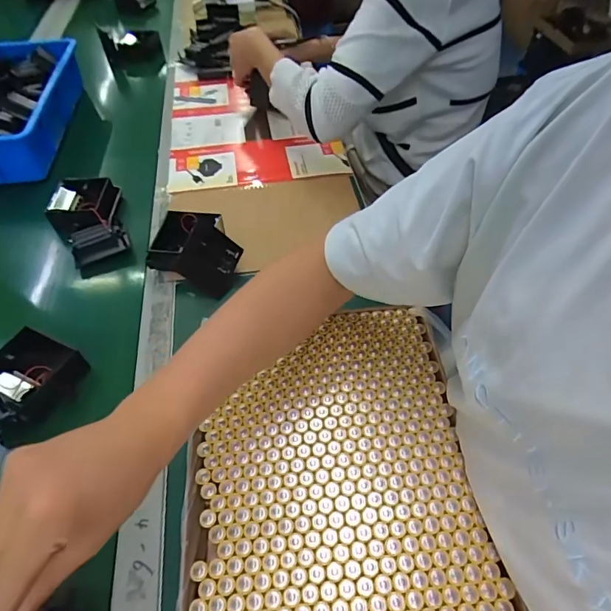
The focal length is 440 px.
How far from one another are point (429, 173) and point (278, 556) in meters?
0.33

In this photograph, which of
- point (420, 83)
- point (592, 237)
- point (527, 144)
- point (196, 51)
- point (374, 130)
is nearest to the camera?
point (592, 237)

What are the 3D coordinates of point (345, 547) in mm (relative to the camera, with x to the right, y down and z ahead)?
(32, 194, 354)

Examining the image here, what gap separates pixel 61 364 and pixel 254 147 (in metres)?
0.49

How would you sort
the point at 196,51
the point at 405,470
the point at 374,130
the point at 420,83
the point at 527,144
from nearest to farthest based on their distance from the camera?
the point at 527,144 < the point at 405,470 < the point at 420,83 < the point at 374,130 < the point at 196,51

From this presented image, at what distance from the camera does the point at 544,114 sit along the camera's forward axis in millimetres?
255

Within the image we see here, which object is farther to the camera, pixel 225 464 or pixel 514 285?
pixel 225 464

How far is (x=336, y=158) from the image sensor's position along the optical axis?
0.78 meters

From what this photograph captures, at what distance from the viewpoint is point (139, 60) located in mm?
1049

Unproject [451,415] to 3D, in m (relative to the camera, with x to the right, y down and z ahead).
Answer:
(0.141, 0.106, 0.425)

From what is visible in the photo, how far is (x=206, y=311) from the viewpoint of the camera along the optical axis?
0.60m

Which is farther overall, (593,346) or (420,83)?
(420,83)

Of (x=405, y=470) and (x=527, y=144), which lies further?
(x=405, y=470)

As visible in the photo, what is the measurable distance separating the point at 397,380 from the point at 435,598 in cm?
18.6

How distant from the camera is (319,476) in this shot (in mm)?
389

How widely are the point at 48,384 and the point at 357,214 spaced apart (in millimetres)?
382

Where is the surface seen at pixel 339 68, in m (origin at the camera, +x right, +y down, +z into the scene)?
(0.048, -0.330, 0.616)

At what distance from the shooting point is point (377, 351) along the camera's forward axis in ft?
1.55

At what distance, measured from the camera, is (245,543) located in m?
0.36

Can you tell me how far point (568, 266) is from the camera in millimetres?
235

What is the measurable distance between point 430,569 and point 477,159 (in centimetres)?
30.7

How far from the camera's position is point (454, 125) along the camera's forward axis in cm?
83.2

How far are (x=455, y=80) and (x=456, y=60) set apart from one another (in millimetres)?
33
